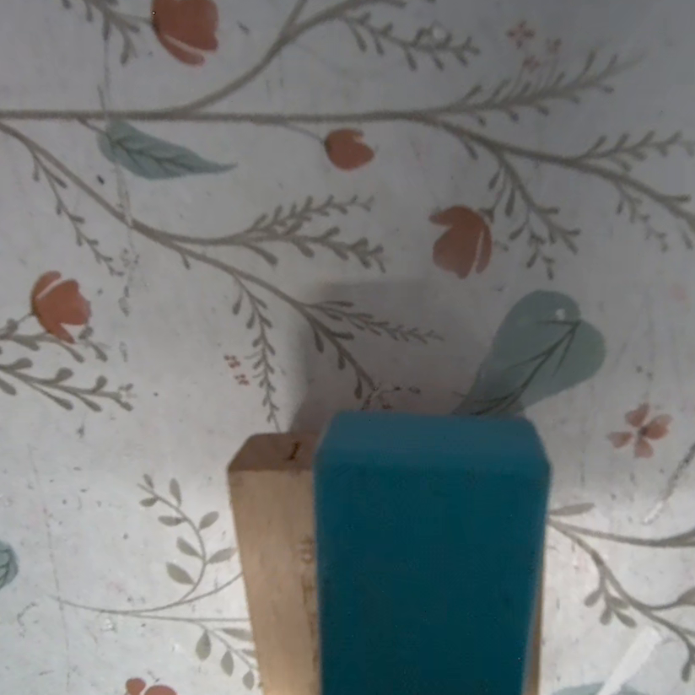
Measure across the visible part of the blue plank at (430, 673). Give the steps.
True span ~ 2.8 cm
Opposite edges: (322, 673), (523, 673)
Apparent span = 523 - 322 = 201 px
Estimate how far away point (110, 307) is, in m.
0.109
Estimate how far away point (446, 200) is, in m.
0.100
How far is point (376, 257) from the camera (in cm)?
10.4
